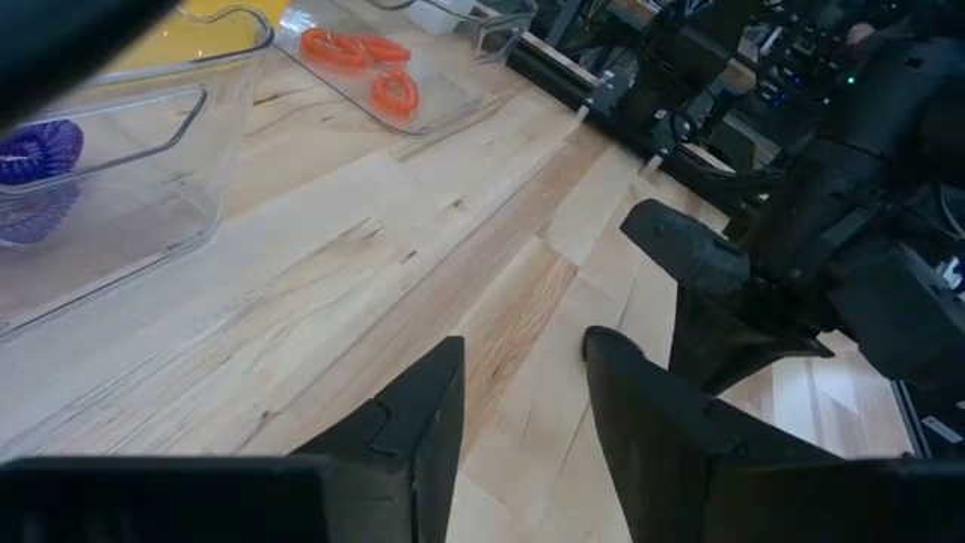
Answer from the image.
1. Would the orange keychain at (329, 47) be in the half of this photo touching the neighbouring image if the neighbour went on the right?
no
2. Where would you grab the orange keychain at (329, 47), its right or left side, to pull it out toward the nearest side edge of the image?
left
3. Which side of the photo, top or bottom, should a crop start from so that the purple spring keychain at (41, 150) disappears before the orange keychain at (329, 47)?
bottom
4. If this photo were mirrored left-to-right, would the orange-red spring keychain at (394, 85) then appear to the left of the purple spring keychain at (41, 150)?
yes
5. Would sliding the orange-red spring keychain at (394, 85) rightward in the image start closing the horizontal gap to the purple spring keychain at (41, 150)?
no
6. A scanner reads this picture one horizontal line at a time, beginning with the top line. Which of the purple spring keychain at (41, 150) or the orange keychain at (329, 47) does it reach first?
the orange keychain
